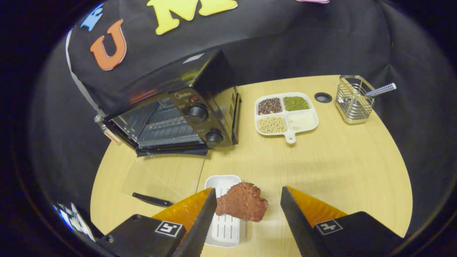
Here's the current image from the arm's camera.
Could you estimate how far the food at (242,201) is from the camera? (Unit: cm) 17.8 cm
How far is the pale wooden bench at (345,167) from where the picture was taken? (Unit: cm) 25.3 cm
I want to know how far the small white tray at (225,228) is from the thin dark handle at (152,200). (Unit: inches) 7.2 in
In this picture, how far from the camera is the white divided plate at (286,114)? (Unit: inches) 14.1 in
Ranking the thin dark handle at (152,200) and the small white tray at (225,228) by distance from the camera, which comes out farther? the thin dark handle
